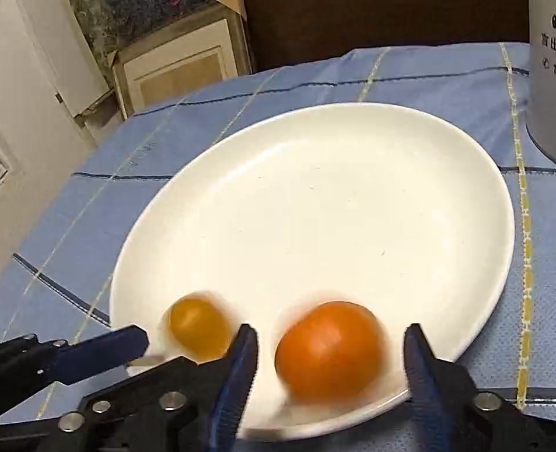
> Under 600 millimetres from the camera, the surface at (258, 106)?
yes
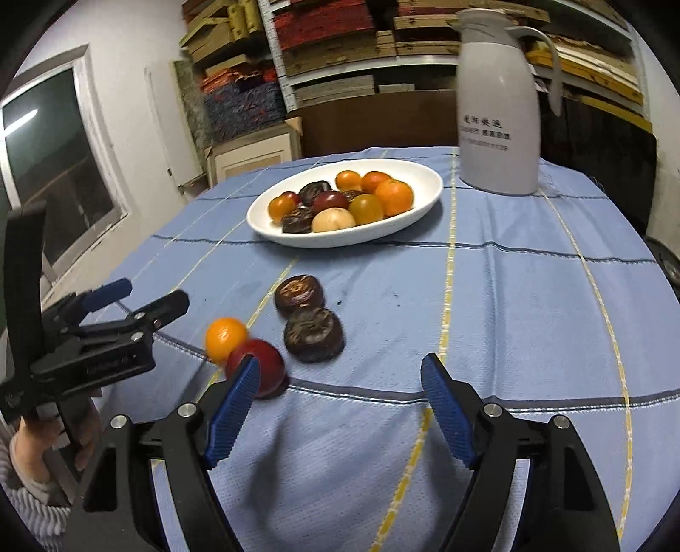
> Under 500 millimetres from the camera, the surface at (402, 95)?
no
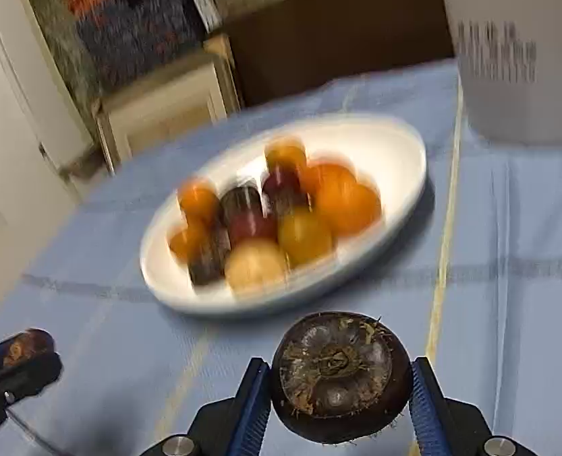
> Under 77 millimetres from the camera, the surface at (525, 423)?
no
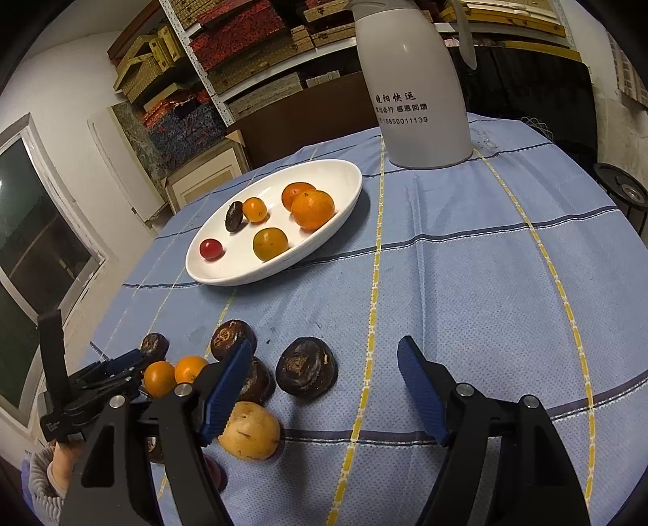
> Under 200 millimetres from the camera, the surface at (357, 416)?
yes
